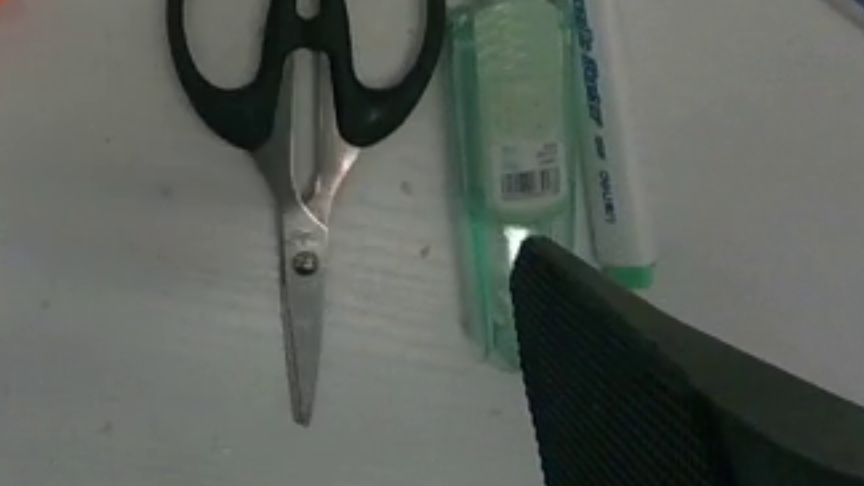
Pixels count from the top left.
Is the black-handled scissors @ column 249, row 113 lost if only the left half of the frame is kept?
No.
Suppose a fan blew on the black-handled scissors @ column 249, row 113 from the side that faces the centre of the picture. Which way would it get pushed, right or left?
Left.
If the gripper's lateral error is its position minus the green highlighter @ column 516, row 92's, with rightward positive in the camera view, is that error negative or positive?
Negative.
